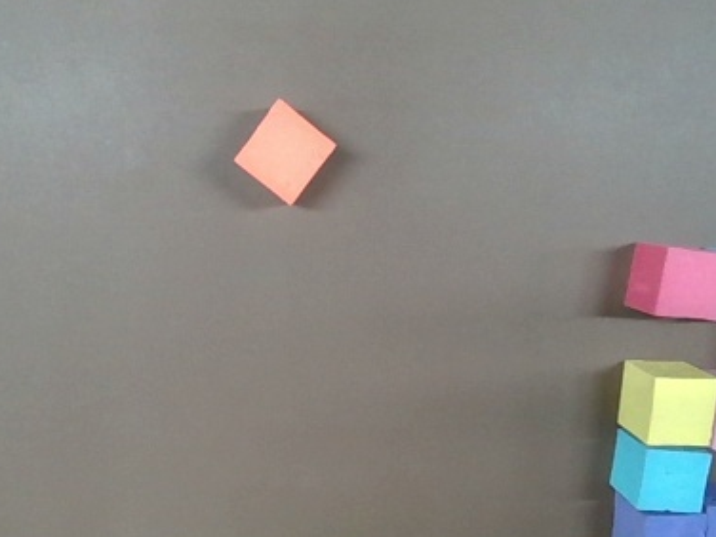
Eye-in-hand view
From the orange block at pixel (x=284, y=151), how far is the light blue block at pixel (x=652, y=477)? A rough figure will do.
=> approx 437 millimeters
Width across the orange block at pixel (x=284, y=151), please. A rough figure will do.
=> About 58 millimeters, judging by the image.
Checking: how far is the light blue block at pixel (x=652, y=477) from my camera right now? A rough figure will do.
=> Approximately 664 millimeters.
what depth is the orange block at pixel (x=284, y=151) at
A rough figure will do.
=> Around 598 millimeters.
